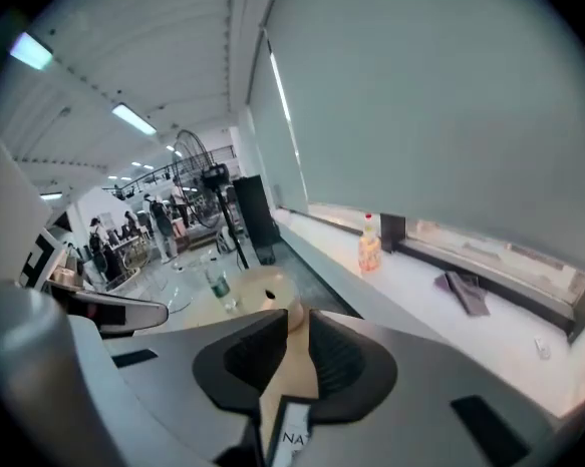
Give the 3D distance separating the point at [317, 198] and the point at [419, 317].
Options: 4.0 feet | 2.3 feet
4.0 feet
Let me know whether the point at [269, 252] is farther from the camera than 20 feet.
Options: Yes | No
No
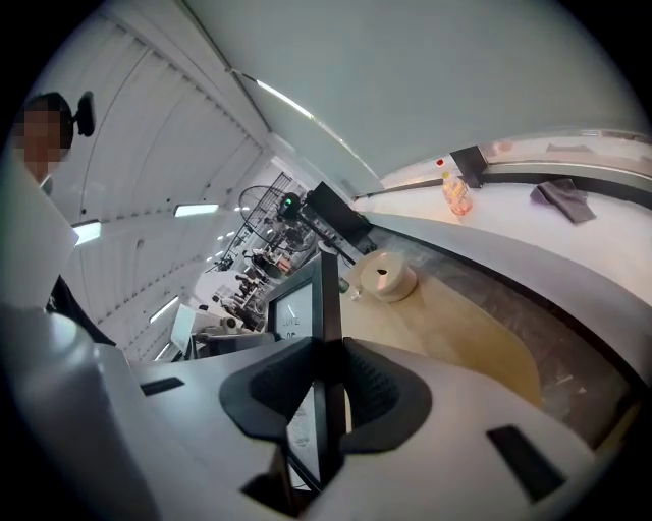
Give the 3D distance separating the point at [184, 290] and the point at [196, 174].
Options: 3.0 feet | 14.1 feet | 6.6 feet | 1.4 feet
14.1 feet
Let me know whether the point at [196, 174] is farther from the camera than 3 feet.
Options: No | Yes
Yes
